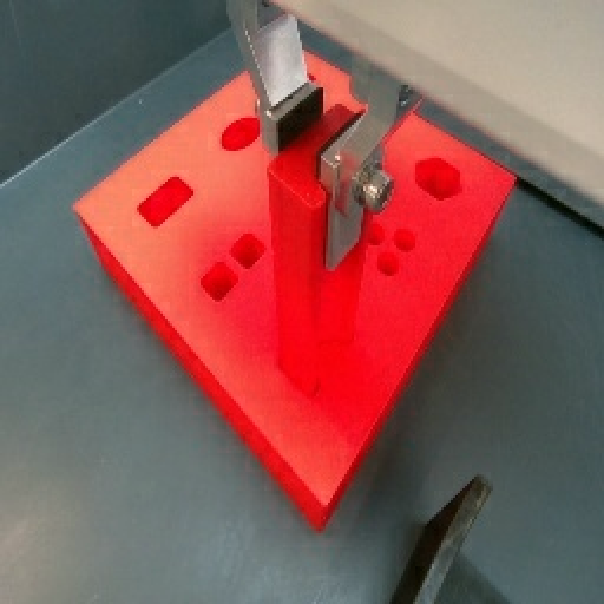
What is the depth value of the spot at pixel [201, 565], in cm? The spot at pixel [201, 565] sits about 20 centimeters away.
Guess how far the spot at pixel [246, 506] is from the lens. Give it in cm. That's 22 centimeters.
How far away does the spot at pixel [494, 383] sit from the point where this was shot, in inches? Roughly 10 inches from the viewpoint.
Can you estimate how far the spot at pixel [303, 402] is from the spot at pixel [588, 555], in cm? ~17 centimeters
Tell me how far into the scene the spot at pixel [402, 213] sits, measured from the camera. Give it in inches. Roughly 10 inches.
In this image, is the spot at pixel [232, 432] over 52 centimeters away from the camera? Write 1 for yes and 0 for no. 0
